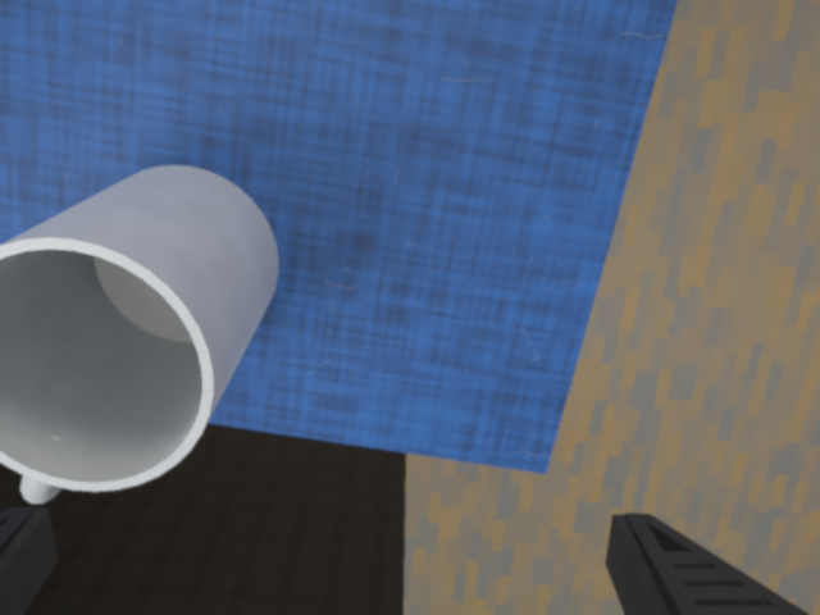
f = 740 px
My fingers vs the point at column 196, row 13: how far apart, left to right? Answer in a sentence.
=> The left-right offset of the point at column 196, row 13 with respect to the end effector is 62 millimeters to the left.
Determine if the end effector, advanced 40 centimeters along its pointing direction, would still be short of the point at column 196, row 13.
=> nope
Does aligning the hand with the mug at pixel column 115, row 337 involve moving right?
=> nope
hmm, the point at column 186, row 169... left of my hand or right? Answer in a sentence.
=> In this image, the point at column 186, row 169 sits on the gripper's left.
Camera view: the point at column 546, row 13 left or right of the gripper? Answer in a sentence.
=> Relative to the end effector, the point at column 546, row 13 falls on the right.
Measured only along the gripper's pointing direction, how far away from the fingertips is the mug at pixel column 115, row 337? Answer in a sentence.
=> The forward distance from the fingertips along the tool axis to the mug at pixel column 115, row 337 is 164 millimeters.
